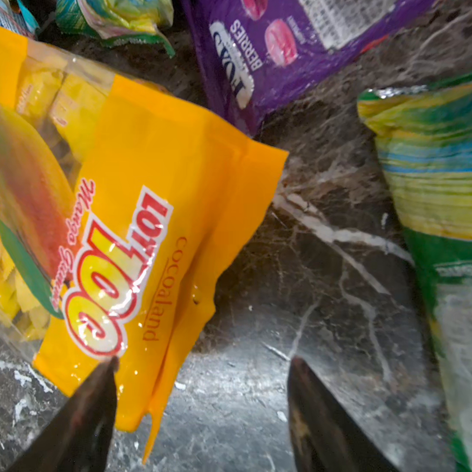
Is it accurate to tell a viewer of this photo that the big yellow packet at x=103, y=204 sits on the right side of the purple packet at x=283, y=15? no
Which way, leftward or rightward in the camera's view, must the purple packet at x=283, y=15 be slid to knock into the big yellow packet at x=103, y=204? leftward
